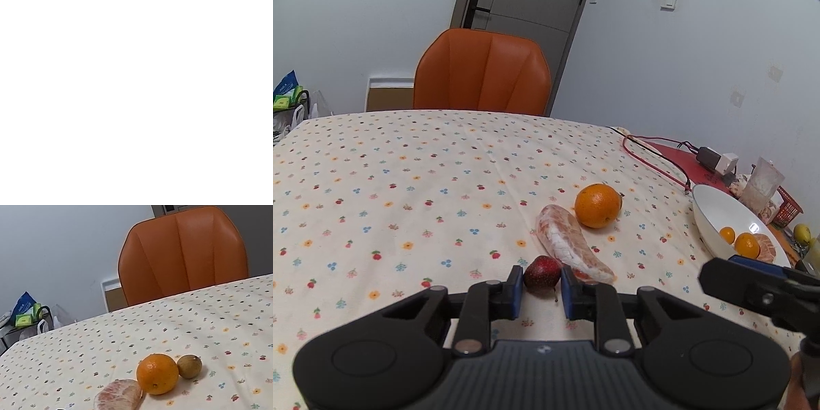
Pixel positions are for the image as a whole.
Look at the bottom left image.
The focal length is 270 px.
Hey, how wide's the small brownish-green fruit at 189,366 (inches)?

1.0

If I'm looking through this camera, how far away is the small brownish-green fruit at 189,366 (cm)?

28.3

